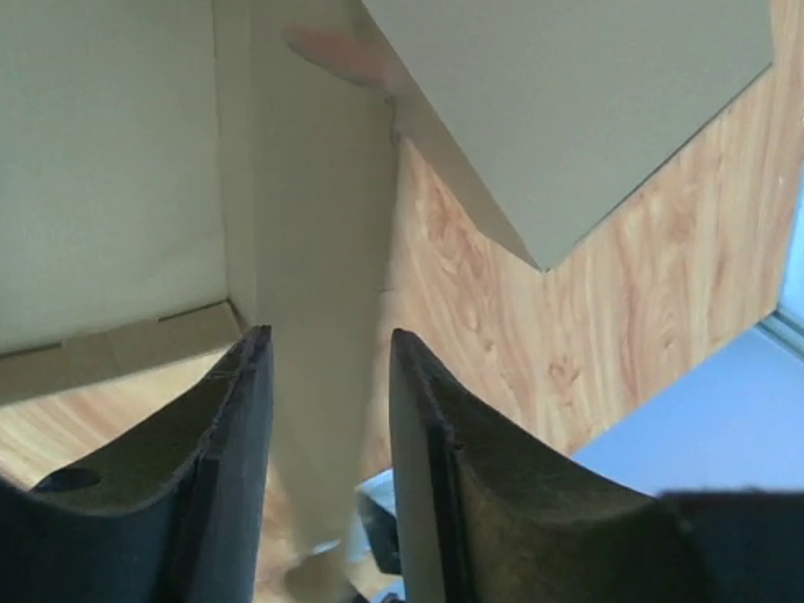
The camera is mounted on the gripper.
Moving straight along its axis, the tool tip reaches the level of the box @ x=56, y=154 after 14.8cm.
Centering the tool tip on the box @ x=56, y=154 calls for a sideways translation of 12.1cm to the left.
